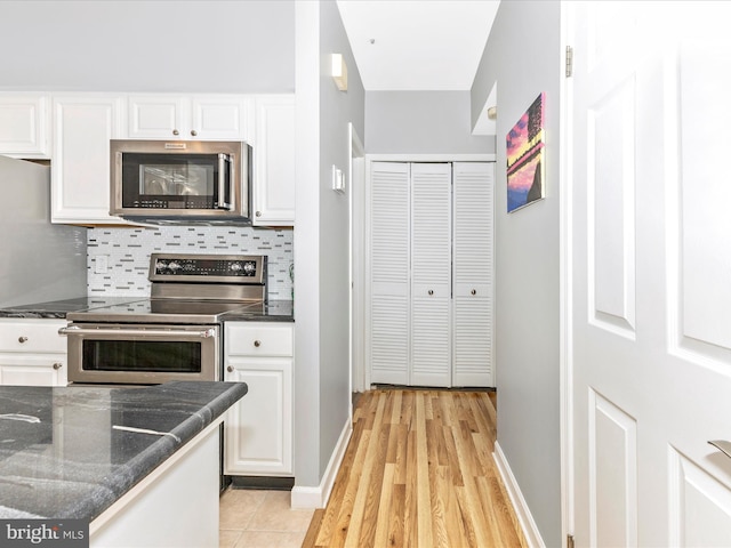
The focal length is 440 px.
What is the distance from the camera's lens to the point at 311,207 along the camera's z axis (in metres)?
2.14

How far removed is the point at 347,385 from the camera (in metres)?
3.09

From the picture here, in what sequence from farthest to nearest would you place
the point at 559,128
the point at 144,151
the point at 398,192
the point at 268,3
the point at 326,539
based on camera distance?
the point at 398,192
the point at 268,3
the point at 144,151
the point at 326,539
the point at 559,128

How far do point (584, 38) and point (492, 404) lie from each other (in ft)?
9.71

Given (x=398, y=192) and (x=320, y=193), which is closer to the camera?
(x=320, y=193)

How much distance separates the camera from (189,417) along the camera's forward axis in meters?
0.75

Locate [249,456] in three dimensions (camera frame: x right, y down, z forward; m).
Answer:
(-0.59, 0.92, 2.24)

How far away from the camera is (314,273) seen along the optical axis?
2.12 m

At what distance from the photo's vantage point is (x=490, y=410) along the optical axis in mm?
3543

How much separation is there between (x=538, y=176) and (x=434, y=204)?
2243mm

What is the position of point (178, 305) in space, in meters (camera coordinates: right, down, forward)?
(-1.10, 0.18, 2.61)

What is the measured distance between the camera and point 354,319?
393 cm

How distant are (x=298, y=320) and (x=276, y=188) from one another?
870 mm

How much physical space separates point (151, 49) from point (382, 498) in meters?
3.15

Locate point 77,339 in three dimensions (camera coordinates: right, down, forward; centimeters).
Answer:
(-143, 33, 220)

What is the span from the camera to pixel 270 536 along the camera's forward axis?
1928mm

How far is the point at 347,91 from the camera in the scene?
3.04 metres

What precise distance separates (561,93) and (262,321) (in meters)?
1.62

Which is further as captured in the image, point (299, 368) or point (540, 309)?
point (299, 368)

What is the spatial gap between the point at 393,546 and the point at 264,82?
9.15 feet

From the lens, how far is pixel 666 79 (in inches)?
36.7

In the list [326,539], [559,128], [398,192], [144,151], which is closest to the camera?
[559,128]
